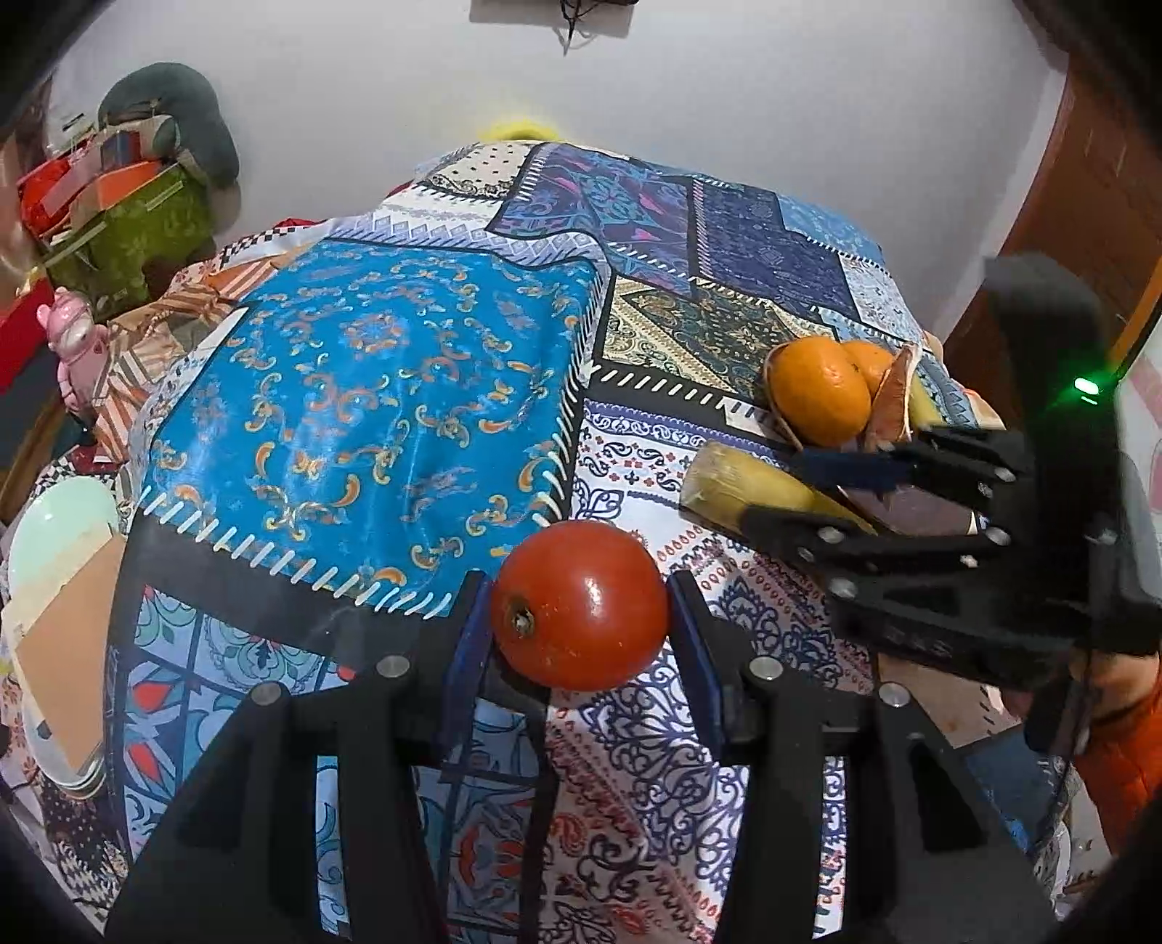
width (the red tomato seen at [579, 614]): 0.04 m
estimated depth of the red tomato seen at [579, 614]: 0.10 m
